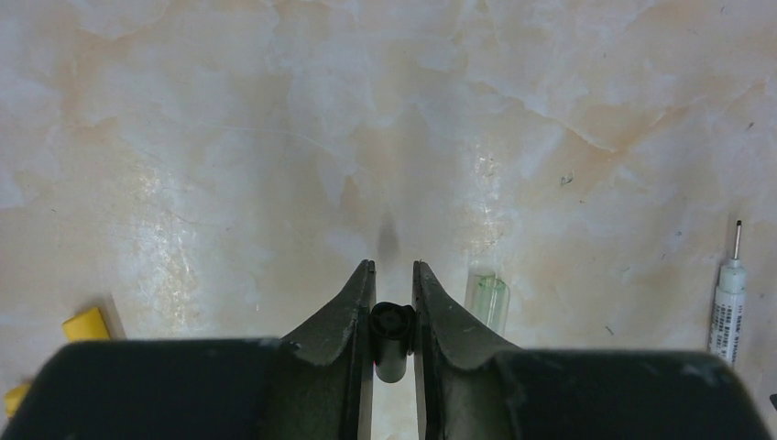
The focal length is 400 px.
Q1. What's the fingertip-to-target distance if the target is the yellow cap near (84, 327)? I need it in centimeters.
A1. Roughly 12.2 centimetres.

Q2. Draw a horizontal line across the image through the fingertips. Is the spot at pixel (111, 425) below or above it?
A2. Below.

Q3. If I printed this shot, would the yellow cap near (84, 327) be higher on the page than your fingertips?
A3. No.

